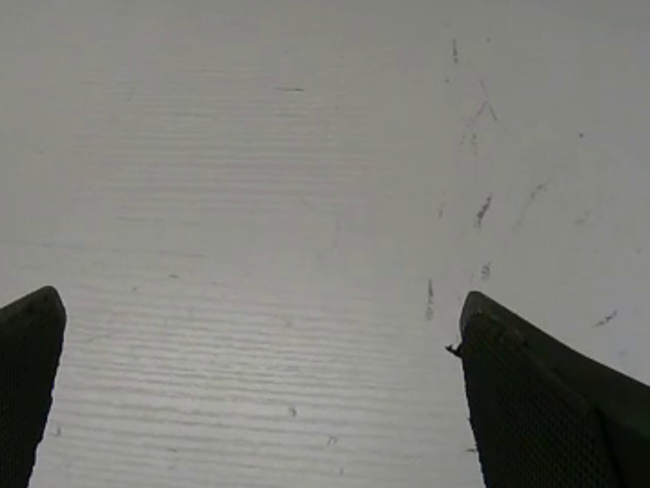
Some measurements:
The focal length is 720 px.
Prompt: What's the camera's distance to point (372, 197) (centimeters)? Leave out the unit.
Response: 29

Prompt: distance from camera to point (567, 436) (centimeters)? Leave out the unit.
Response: 9

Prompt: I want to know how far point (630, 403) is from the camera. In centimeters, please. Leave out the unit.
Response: 9

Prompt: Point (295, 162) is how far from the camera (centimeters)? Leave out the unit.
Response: 30

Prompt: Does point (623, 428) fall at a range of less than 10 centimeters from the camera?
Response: Yep.

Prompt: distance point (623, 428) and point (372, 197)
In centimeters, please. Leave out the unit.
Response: 21

